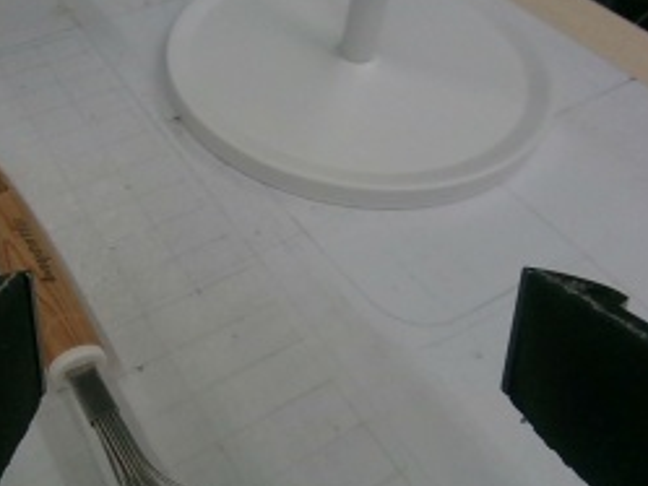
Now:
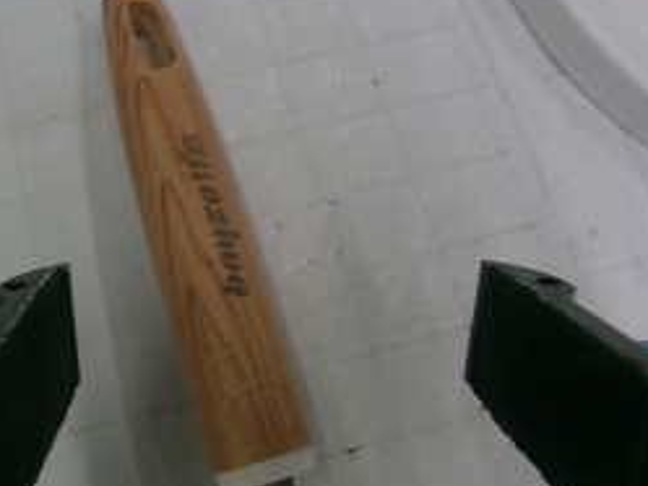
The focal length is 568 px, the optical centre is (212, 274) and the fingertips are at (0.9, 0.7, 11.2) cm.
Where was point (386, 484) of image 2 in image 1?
[163, 379]
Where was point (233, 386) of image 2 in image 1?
[51, 321]
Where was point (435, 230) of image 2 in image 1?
[171, 249]
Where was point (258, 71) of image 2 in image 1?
[61, 194]
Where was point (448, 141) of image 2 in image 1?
[172, 206]
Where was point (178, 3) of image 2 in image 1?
[11, 169]
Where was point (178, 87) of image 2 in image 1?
[10, 200]
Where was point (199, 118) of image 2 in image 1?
[24, 213]
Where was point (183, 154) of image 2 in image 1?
[14, 227]
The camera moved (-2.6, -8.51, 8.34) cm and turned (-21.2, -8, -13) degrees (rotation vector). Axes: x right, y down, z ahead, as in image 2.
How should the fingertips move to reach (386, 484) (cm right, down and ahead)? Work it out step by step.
Same point in image 1: (163, 379)
Lens distortion: small
Without the rotation = (163, 379) rotated by (21.2, 8, 13) degrees = (244, 163)
Disparity in y = 163 − 484 = -321 px
Pixels from centre = 163 − 274 = -111 px
Depth = (focal length × move down − pixels from centre × move ahead) ÷ disparity = (568 × (-8.51) − (-111) × 8.34) ÷ (-321) = (-4833.68 − (-925.74)) ÷ (-321) = -3907.94 ÷ (-321) = 12.2 cm
Right of the camera = (x − centre x) × depth ÷ focal length = (386 − 212) × 12.2 ÷ 568 = 3.7 cm
Down from the camera = (y − centre y) × depth ÷ focal length = (484 − 274) × 12.2 ÷ 568 = 4.5 cm
Offset = (right, down, depth) − fingertips = (3.7, 4.5, 12.2) − (0.9, 0.7, 11.2) = (2.8, 3.8, 1.0) cm
If I closed now, would that point be between the fingertips? no
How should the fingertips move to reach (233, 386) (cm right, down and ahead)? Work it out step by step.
Same point in image 1: (51, 321)
Lens distortion: small
Without the rotation = (51, 321) rotated by (21.2, 8, 13) degrees = (146, 79)
Disparity in y = 79 − 386 = -307 px
Pixels from centre = 79 − 274 = -195 px
Depth = (focal length × move down − pixels from centre × move ahead) ÷ disparity = (568 × (-8.51) − (-195) × 8.34) ÷ (-307) = (-4833.68 − (-1626.3)) ÷ (-307) = -3207.38 ÷ (-307) = 10.4 cm
Right of the camera = (x − centre x) × depth ÷ focal length = (233 − 212) × 10.4 ÷ 568 = 0.4 cm
Down from the camera = (y − centre y) × depth ÷ focal length = (386 − 274) × 10.4 ÷ 568 = 2.1 cm
Offset = (right, down, depth) − fingertips = (0.4, 2.1, 10.4) − (0.9, 0.7, 11.2) = (-0.5, 1.4, -0.8) cm
If I closed now, would that point be between the fingertips? maybe
